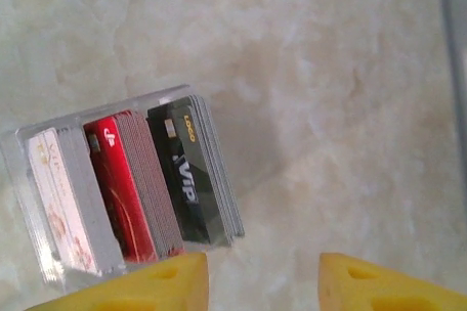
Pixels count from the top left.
Sideways distance, fingertips to the red credit card? Reply in plain English. Roughly 8.8cm left for the red credit card.
Along the gripper's pointing direction, how far is the fingertip plane from the red credit card? Reply in plain English. The red credit card: 13.1cm.
